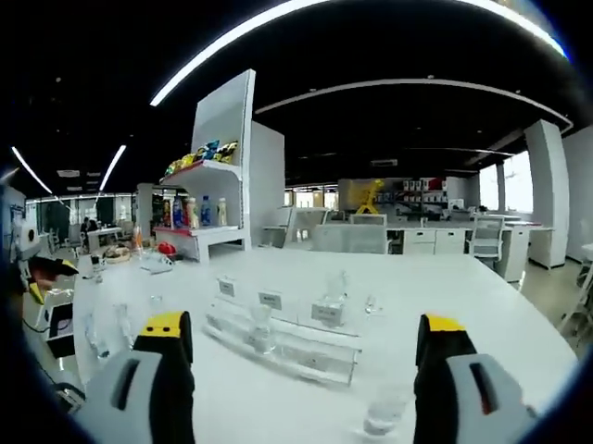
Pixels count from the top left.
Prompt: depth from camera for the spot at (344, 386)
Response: 21 cm or so.

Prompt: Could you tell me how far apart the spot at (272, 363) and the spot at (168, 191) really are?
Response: Just about 800 cm.

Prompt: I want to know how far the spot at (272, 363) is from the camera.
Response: I'd estimate 27 cm.

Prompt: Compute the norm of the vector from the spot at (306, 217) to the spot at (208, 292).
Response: ~115 cm

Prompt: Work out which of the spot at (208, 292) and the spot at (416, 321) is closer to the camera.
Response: Looks like the spot at (416, 321).

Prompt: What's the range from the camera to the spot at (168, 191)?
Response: The camera is 615 cm from the spot at (168, 191).

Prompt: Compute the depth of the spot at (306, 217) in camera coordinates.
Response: I'd say 162 cm.

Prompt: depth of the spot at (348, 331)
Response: Depth: 26 cm.

